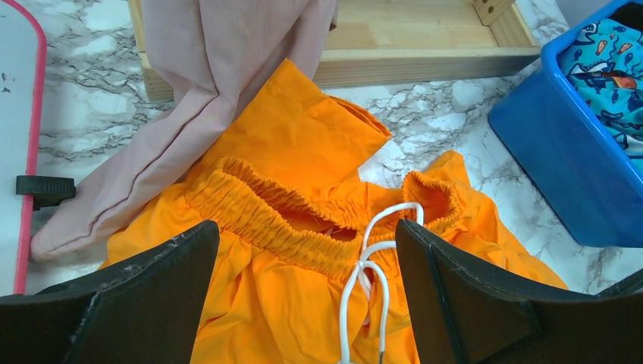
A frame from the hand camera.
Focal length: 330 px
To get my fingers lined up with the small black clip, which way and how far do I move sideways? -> 185 mm left, more or less.
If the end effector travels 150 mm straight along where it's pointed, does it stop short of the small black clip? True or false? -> false
